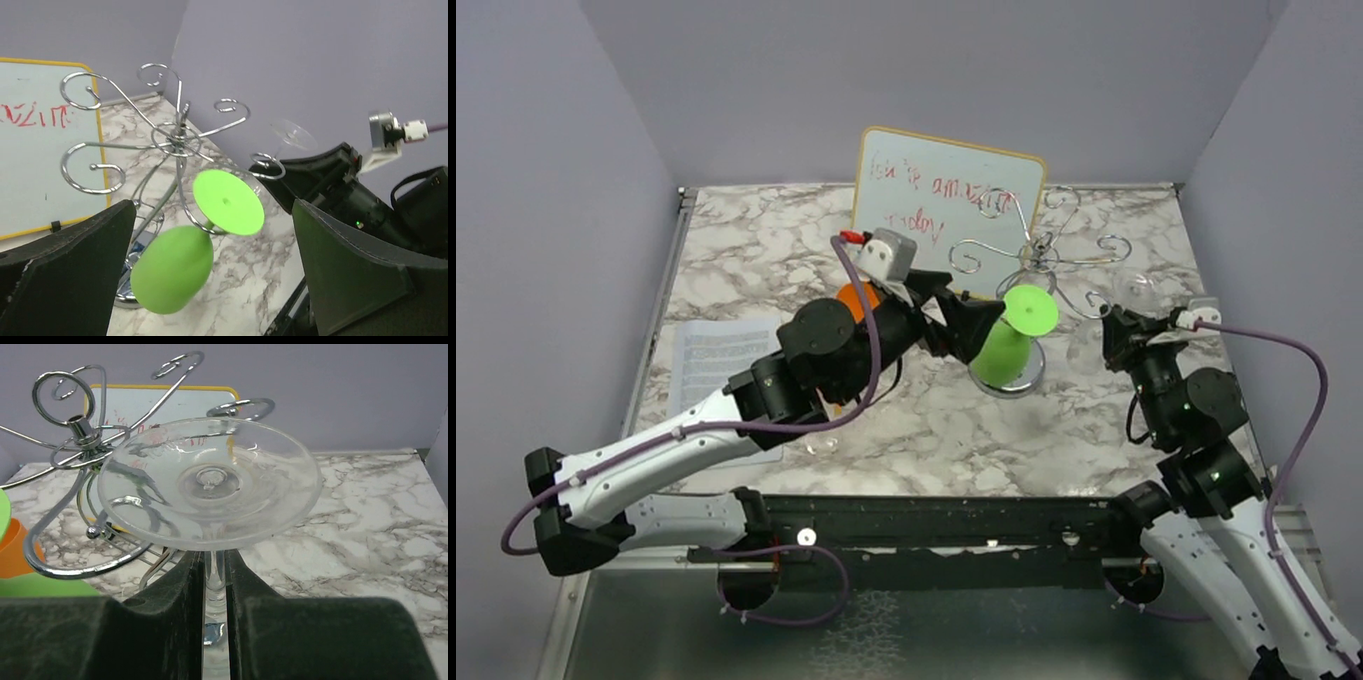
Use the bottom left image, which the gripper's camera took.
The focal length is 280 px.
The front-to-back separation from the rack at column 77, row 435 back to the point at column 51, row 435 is 604 mm.
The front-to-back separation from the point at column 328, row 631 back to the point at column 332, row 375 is 532 mm.
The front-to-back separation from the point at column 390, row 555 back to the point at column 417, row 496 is 84 mm.
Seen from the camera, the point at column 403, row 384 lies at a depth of 557 mm.
